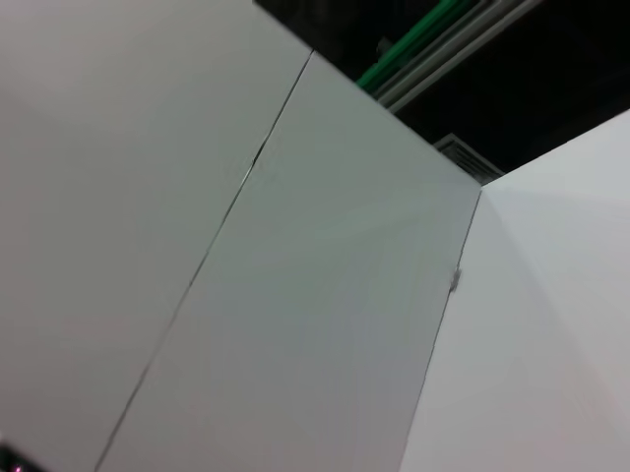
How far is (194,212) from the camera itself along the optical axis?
77.7cm

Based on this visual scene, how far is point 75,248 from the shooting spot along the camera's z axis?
27.61 inches

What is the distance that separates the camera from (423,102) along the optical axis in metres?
2.517

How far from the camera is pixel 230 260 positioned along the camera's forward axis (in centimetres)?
78.9

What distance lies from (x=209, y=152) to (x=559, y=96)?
1.795 meters

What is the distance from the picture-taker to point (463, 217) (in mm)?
1022

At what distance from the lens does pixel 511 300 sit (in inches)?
32.82

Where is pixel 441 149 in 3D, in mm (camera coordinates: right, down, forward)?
(547, -401, 2724)

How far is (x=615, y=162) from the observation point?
30.96 inches

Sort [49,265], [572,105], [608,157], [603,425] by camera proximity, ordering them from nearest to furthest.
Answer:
[603,425] → [49,265] → [608,157] → [572,105]

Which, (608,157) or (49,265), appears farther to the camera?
(608,157)

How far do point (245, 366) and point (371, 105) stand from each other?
1.515ft

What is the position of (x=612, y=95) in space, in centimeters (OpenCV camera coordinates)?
(102.6, -50.1, 212.3)

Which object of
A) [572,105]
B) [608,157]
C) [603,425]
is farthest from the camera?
[572,105]

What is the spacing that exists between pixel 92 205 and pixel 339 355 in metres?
0.385

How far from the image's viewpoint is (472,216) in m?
1.036

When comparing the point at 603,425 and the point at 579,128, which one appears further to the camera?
the point at 579,128

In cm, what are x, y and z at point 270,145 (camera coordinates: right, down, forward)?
(-7.3, -13.3, 85.2)

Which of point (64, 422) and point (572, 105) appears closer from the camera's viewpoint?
point (64, 422)

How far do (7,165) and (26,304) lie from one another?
0.522 ft

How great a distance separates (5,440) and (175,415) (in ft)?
0.597

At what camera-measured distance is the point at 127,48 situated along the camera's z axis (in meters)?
0.774

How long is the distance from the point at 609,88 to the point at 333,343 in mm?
1735
